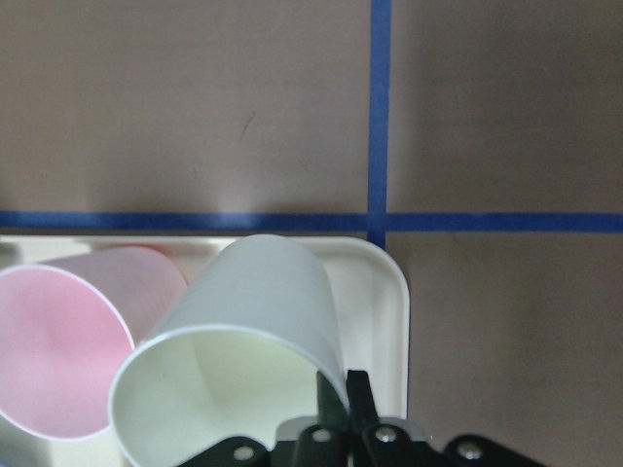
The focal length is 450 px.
**Question:** Distance of the point at (x=179, y=125) from the lens? Give it in centimeters. Number only.
**Answer:** 24.1

**Question:** Between the point at (x=158, y=64) and the point at (x=522, y=127), what's the distance? Give it in centimeters. Number only.
**Answer:** 18.8

**Question:** Estimate the camera's range to the point at (x=522, y=127). Give it in centimeters. Number only.
**Answer:** 22.3

**Question:** does the camera sit more than 35 cm from the point at (x=451, y=379)
**Answer:** no

**Question:** camera to the point at (x=212, y=169) distance pls
Give it in centimeters. Number only.
**Answer:** 24.4

